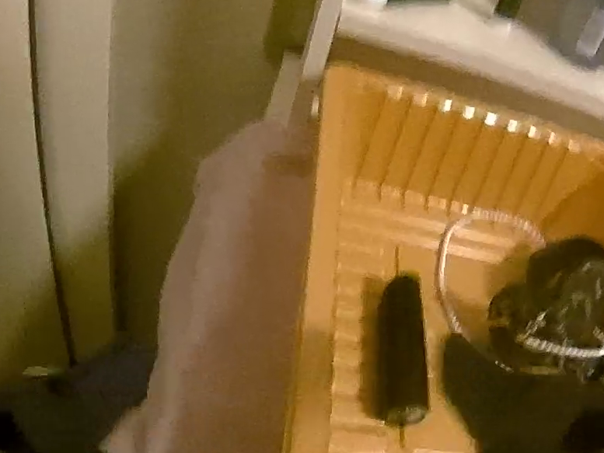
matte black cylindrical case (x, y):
399,342
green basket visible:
0.
